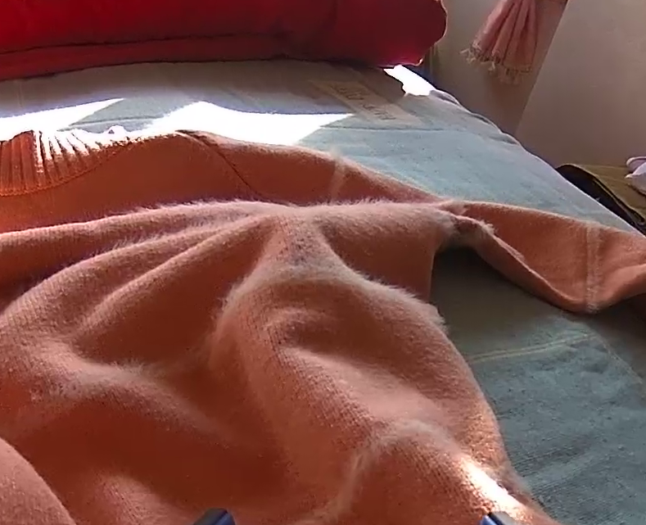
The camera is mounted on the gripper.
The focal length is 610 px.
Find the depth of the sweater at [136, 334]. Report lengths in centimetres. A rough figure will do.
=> 24 centimetres
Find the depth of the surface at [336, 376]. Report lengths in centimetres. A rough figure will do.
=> 22 centimetres
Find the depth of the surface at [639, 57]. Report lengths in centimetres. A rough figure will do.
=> 150 centimetres
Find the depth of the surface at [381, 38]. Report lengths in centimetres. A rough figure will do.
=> 85 centimetres
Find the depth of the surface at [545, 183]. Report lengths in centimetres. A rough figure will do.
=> 66 centimetres
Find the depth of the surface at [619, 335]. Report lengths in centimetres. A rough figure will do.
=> 40 centimetres
